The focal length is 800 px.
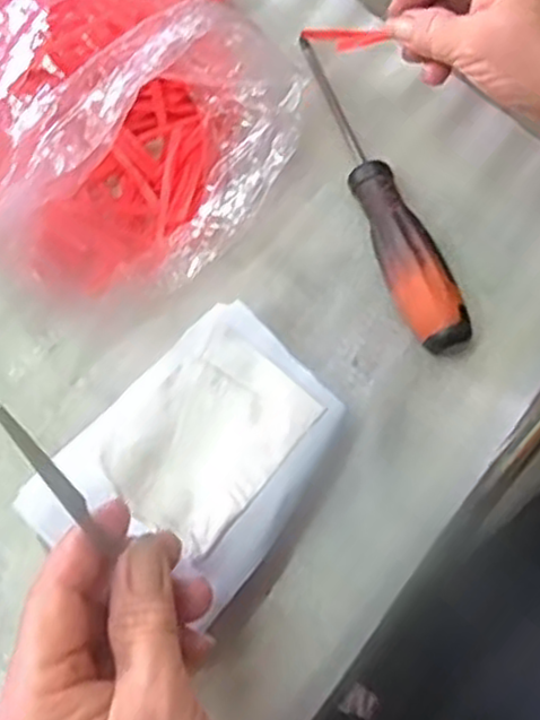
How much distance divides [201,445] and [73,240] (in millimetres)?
126

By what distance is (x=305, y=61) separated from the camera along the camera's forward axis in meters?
0.461

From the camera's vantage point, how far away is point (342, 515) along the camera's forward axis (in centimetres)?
38.9

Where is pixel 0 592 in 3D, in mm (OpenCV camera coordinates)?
(-123, 104, 373)

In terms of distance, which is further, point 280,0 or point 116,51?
point 280,0

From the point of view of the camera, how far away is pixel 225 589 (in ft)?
1.111

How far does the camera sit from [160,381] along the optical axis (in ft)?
1.179

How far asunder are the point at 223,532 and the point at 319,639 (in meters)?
0.071

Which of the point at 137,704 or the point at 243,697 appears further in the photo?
the point at 243,697

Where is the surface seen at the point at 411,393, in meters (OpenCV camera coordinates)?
(0.069, 0.015, 0.412)

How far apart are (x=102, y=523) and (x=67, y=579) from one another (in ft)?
0.071

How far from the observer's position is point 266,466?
0.351 meters

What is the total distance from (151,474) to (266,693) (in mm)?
104

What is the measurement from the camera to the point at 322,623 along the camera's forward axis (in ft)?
1.234

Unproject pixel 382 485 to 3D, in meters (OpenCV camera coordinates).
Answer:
(0.051, 0.056, 0.393)

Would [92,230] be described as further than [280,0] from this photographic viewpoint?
No

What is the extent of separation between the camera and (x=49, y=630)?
0.257 m

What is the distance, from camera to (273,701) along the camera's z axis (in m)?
0.365

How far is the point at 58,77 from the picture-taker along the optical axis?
0.343 metres

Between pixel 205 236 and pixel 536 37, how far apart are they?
17.6 centimetres

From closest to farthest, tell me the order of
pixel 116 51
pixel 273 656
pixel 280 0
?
pixel 116 51
pixel 273 656
pixel 280 0

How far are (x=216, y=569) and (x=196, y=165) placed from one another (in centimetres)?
20.1

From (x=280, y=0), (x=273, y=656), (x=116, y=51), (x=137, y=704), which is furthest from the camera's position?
(x=280, y=0)
